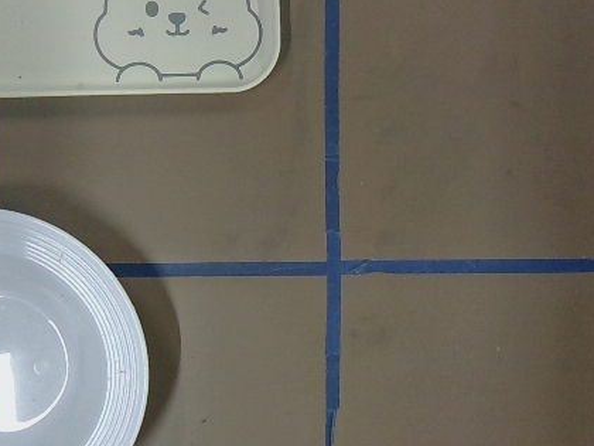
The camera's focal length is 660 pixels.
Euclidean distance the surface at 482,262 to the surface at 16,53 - 36 cm
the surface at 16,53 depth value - 46 cm
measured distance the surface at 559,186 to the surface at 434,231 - 9 cm
